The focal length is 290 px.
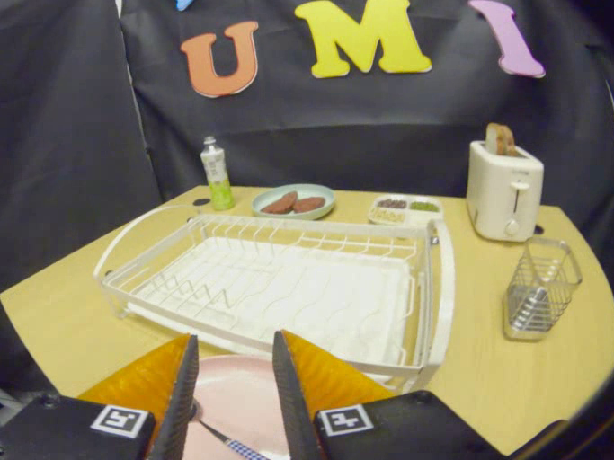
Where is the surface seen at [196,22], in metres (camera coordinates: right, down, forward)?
(-0.336, -0.873, 0.724)

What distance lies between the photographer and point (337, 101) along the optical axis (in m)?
0.775

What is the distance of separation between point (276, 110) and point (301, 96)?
10.0 cm

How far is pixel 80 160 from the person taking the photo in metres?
0.741

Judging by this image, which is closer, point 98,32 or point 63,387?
point 63,387

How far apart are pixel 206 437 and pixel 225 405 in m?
0.044

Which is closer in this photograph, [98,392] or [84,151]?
[98,392]

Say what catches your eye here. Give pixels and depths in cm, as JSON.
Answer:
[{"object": "dish rack", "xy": [284, 278], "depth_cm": 41.9}, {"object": "pink plate", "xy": [230, 422], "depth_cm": 19.6}]

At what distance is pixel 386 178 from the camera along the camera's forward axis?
2.709ft

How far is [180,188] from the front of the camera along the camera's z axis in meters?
1.078

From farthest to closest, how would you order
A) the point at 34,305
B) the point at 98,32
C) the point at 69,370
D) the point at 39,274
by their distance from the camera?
the point at 98,32 → the point at 39,274 → the point at 34,305 → the point at 69,370

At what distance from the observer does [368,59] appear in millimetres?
687

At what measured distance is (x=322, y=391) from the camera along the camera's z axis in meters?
0.092

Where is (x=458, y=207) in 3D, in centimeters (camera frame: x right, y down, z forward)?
(38.5, -6.0, 64.7)

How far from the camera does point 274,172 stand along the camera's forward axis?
0.941 metres

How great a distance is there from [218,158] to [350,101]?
433mm

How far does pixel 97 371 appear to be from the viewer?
0.236 metres

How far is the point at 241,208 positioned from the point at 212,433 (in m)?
0.622
